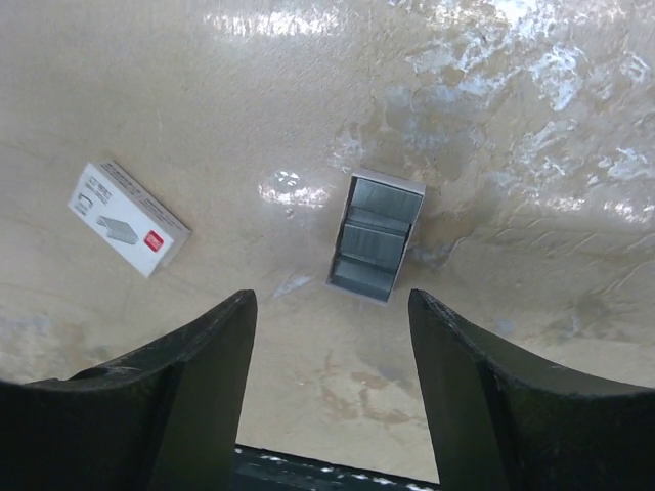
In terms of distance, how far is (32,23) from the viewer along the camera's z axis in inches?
7.22

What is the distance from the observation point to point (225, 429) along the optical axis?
0.11 m

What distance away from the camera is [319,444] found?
0.24 metres

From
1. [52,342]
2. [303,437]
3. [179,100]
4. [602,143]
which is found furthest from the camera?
[52,342]

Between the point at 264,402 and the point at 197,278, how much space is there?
8.4cm

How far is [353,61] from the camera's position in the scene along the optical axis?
0.513 feet

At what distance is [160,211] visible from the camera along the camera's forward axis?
197 millimetres

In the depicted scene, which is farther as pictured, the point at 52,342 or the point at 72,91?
the point at 52,342

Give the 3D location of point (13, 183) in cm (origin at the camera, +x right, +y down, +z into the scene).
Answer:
(-18.0, -3.8, 22.2)

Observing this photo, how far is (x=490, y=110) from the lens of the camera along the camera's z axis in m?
0.15

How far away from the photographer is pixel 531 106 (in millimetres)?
147

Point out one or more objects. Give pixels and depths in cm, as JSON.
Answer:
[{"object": "small open tray", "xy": [388, 183], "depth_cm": 16.0}]

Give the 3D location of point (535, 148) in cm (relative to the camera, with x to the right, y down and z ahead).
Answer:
(7.6, -3.9, 15.2)

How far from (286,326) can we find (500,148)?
13.3 centimetres

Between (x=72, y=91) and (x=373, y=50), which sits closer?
(x=373, y=50)

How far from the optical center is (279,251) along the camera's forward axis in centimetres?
19.6

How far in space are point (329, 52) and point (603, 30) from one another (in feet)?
0.31

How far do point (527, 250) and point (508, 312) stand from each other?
3.1cm
